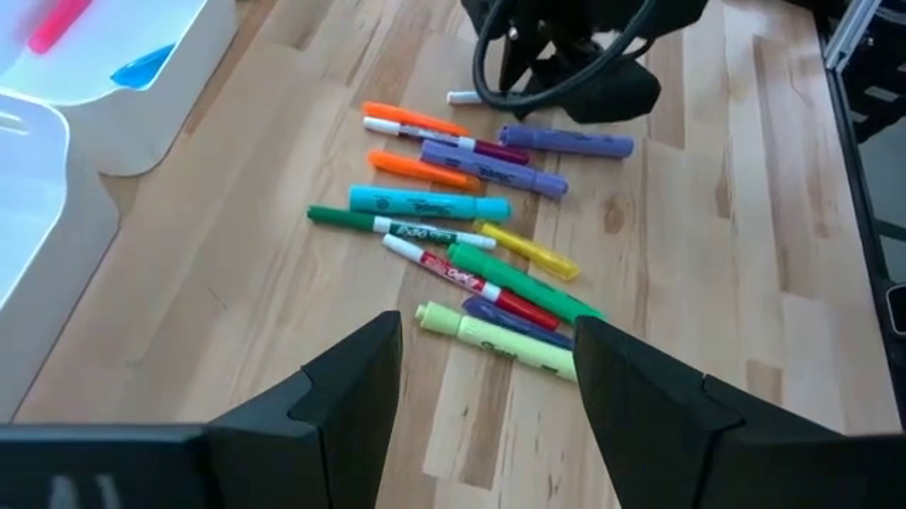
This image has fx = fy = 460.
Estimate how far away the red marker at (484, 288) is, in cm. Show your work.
Real span ~ 13.7 cm
Edges: (384, 236), (556, 326)
Apparent span = sqrt((556 - 384)**2 + (326 - 236)**2) = 194 px
Distance from the camera = focal length * real span / apparent span = 460 * 13.7 / 194 = 32.5 cm
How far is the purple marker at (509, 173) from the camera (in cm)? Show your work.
Real span ~ 12.0 cm
Edges: (422, 150), (567, 189)
Apparent span = sqrt((567 - 422)**2 + (189 - 150)**2) = 150 px
Distance from the camera = focal length * real span / apparent span = 460 * 12.0 / 150 = 36.8 cm
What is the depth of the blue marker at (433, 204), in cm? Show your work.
Real span ~ 11.8 cm
Edges: (351, 197), (510, 211)
Apparent span = sqrt((510 - 351)**2 + (211 - 197)**2) = 160 px
Distance from the camera = focal length * real span / apparent span = 460 * 11.8 / 160 = 33.9 cm
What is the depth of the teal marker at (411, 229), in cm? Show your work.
Real span ~ 13.7 cm
Edges: (307, 212), (494, 243)
Apparent span = sqrt((494 - 307)**2 + (243 - 212)**2) = 190 px
Distance from the camera = focal length * real span / apparent span = 460 * 13.7 / 190 = 33.2 cm
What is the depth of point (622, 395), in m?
0.084
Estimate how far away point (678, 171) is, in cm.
42.1
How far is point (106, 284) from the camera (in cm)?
28.4
